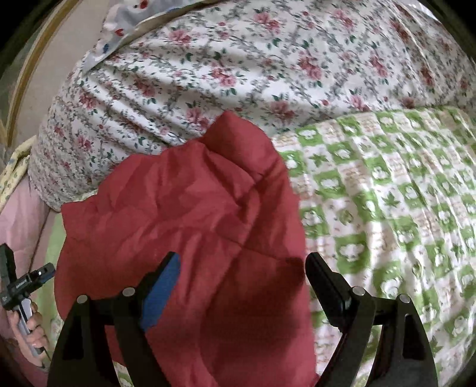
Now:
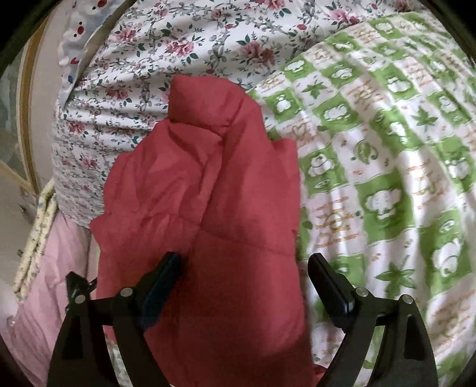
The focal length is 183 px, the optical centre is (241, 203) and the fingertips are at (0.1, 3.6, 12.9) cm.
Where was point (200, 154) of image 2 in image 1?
[235, 189]
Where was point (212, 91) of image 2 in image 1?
[256, 141]
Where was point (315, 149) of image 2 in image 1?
[309, 206]
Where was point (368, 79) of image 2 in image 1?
[359, 164]
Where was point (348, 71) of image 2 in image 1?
[347, 153]
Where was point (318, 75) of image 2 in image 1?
[324, 148]
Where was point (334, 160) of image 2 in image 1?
[322, 217]
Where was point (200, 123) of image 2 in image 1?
[239, 163]
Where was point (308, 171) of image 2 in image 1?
[301, 220]
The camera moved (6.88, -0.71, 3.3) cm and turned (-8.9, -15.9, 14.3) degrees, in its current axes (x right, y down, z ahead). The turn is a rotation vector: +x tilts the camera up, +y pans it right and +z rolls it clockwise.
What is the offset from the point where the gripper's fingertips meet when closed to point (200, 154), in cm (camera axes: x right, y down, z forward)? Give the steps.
Same point in image 1: (235, 189)
Lens distortion: small
Without the rotation = (235, 189) rotated by (8.9, 15.9, -14.3) degrees = (280, 155)
Parallax in x = 280 − 200 = 80 px
Pixels from centre = 280 − 241 = 39 px
Depth = (focal length × move right − pixels from centre × move ahead) ÷ parallax = (183 × 6.88 − 39 × 3.3) ÷ 80 = (1259.04 − 128.7) ÷ 80 = 1130.34 ÷ 80 = 14.1 cm
Right of the camera ≈ -3.3 cm
Down from the camera ≈ -3.9 cm
Offset = (right, down, depth) − fingertips = (-3.3, -3.9, 14.1) − (0.1, 3.6, 12.9) = (-3.4, -7.5, 1.2) cm
Is that point where the fingertips would close? no
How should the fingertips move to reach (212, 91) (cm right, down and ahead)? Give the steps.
Same point in image 1: (256, 141)
Lens distortion: significant, but it mostly cancels in the depth
Without the rotation = (256, 141) rotated by (8.9, 15.9, -14.3) degrees = (290, 94)
Parallax in x = 290 − 212 = 78 px
Pixels from centre = 290 − 241 = 49 px
Depth = (focal length × move right − pixels from centre × move ahead) ÷ parallax = (183 × 6.88 − 49 × 3.3) ÷ 78 = (1259.04 − 161.7) ÷ 78 = 1097.34 ÷ 78 = 14.1 cm
Right of the camera ≈ -2.6 cm
Down from the camera ≈ -10.0 cm
Offset = (right, down, depth) − fingertips = (-2.6, -10.0, 14.1) − (0.1, 3.6, 12.9) = (-2.7, -13.6, 1.2) cm
Is that point where the fingertips would close? no
